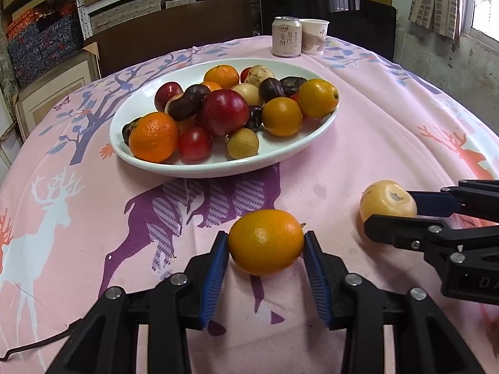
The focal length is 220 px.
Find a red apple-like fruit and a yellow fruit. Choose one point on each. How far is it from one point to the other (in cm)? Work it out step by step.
Red apple-like fruit: at (224, 109), depth ≈ 16.2 cm
Yellow fruit: at (265, 240), depth ≈ 10.4 cm
Difference in the image plane ≈ 8.9 cm
Depth difference = 16.2 - 10.4 = 5.8 cm
Total distance = √(difference in the image plane² + depth difference²) = √(8.9² + 5.8²) = 10.6 cm
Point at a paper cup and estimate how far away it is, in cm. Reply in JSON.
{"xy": [313, 27], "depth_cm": 39.6}
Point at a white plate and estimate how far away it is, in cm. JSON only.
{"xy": [138, 101], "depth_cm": 24.2}
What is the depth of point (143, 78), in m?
0.381
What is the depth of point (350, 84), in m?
0.324
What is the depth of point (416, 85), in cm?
32.5
